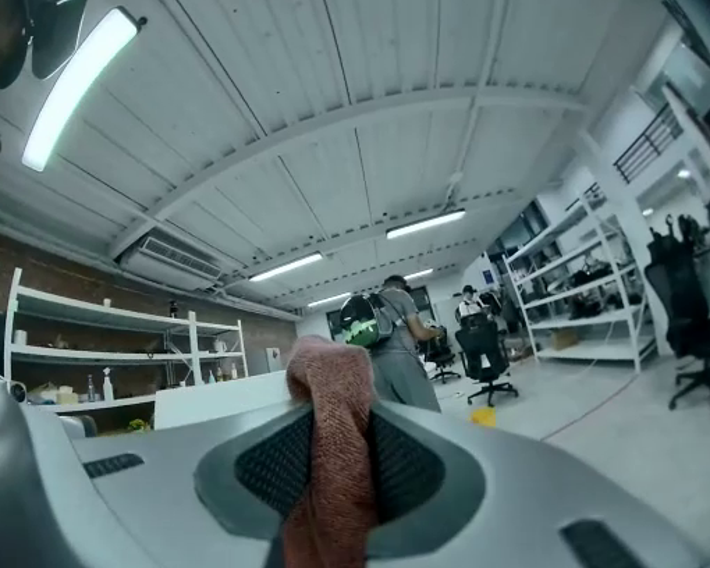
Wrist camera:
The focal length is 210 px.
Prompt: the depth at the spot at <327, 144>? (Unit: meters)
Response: 1.803 meters

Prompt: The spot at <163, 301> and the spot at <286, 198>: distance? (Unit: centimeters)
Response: 276.6 centimeters

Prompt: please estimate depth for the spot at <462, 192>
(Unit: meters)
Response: 3.016 meters

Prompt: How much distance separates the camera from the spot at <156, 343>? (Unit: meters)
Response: 2.209 meters

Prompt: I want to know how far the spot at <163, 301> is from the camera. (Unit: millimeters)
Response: 2760 millimeters

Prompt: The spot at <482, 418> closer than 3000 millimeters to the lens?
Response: yes

